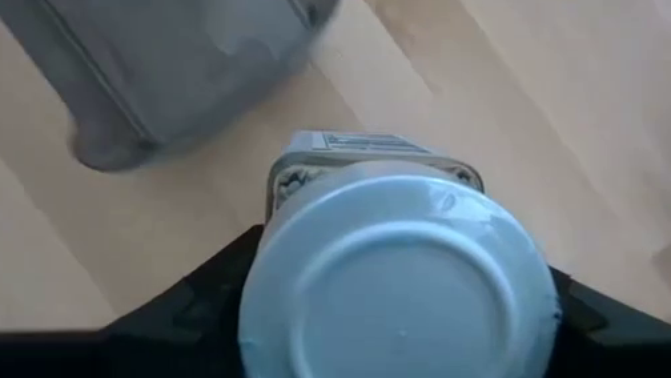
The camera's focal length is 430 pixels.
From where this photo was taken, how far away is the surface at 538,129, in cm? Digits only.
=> 26.9
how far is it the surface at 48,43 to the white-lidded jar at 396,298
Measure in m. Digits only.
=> 0.282
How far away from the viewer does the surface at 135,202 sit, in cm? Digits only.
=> 25.9
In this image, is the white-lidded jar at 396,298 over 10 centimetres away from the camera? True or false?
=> False.
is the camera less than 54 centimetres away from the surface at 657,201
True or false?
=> True.
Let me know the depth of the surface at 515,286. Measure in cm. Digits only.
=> 6.4
